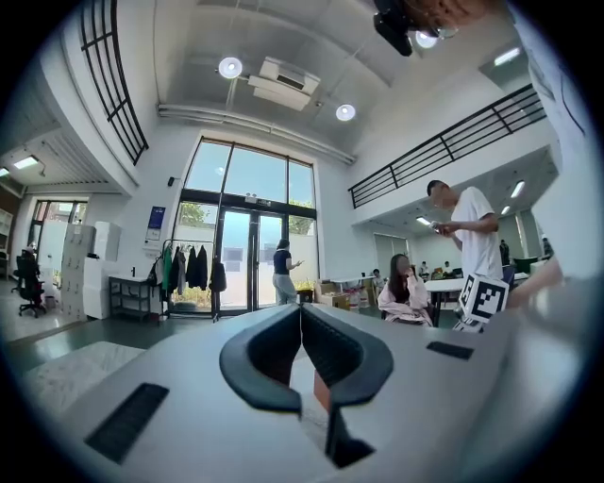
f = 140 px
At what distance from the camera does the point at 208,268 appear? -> About 244 cm.
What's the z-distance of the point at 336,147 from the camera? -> About 434 cm.
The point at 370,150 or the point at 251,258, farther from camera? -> The point at 370,150.
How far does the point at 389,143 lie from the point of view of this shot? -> About 301 cm.
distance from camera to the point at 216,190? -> About 283 cm.
